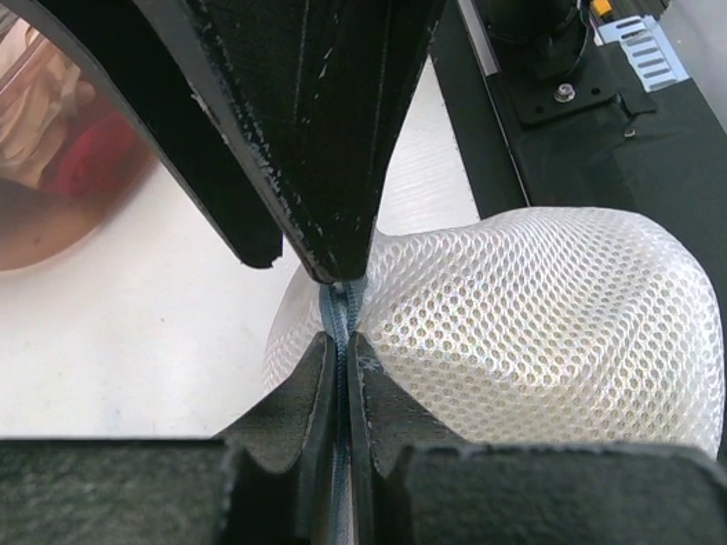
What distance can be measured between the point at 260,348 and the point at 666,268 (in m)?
0.284

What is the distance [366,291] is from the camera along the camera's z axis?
15.9 cm

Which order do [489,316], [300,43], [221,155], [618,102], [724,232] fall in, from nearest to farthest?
[300,43] < [221,155] < [489,316] < [724,232] < [618,102]

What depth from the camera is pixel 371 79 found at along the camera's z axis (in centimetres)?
11.6

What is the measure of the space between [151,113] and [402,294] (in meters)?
0.084

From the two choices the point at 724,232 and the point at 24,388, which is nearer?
the point at 724,232

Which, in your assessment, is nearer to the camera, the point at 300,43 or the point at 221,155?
the point at 300,43

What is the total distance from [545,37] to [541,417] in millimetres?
343

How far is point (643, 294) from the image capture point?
17.7cm

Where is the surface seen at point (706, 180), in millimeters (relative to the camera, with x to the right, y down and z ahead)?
(223, -60, 355)

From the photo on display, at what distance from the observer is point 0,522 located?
30mm

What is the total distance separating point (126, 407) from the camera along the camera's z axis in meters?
0.406

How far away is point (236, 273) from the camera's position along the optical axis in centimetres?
42.7

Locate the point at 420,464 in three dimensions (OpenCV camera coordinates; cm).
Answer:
(0.4, 1.3, 3.6)

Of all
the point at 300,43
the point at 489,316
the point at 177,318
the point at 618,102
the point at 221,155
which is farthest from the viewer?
the point at 177,318

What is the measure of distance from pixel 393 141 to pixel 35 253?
0.470 metres

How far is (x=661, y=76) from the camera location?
0.394 meters

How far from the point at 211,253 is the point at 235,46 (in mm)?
363

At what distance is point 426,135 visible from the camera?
431 millimetres

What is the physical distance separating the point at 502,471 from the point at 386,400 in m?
0.064

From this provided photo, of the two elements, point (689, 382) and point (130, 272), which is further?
point (130, 272)

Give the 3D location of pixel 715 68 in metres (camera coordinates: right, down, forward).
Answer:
(0.249, -0.144, 0.389)

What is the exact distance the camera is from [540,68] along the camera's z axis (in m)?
0.414
